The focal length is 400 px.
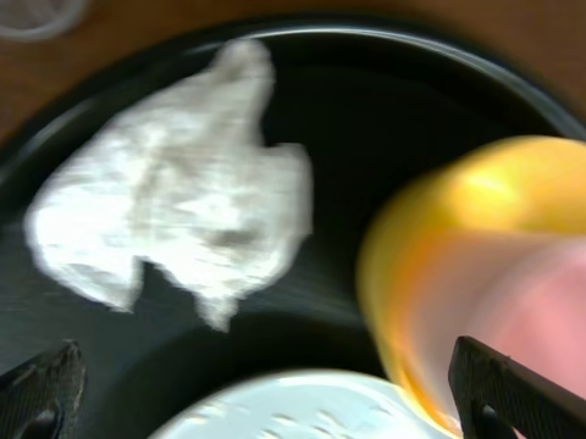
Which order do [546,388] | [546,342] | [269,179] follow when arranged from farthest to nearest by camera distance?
[269,179] > [546,342] > [546,388]

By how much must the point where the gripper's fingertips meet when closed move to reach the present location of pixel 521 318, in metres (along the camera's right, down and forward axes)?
(0.065, -0.008, 0.010)

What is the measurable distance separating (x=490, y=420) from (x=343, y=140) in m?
0.123

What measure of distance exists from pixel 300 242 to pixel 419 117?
0.260ft

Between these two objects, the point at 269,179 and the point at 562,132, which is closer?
the point at 269,179

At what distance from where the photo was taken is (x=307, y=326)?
18.7 cm

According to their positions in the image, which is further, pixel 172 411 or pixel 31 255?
pixel 172 411

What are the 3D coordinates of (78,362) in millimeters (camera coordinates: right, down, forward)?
(-51, 34, 92)

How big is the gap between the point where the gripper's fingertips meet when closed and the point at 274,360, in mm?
95

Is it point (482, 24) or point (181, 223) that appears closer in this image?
point (181, 223)

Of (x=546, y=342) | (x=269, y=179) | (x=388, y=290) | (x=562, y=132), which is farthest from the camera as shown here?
(x=562, y=132)

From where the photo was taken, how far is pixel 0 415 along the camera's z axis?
0.209 feet

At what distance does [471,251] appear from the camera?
12.4 cm

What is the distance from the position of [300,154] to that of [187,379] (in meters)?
0.113

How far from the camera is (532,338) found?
4.17 inches

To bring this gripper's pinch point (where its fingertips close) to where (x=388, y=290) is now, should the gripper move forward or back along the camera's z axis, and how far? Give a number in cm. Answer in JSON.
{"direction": "forward", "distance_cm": 4.9}

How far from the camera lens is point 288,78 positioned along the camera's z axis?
16.8 centimetres

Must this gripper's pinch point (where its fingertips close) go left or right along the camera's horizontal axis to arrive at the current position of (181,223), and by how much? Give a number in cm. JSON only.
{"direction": "left", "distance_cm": 3.8}

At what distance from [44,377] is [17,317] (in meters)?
0.101

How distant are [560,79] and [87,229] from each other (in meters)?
0.238

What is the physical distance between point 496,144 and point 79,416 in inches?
8.99

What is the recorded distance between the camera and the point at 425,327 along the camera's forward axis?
12.4cm

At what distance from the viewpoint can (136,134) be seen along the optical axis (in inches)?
5.71

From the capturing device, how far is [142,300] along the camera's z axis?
0.167 m

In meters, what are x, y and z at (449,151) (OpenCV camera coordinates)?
(0.074, -0.032, 0.192)

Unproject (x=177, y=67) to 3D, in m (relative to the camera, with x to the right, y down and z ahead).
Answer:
(-0.044, -0.057, 0.147)

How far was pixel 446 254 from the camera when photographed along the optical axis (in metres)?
0.132
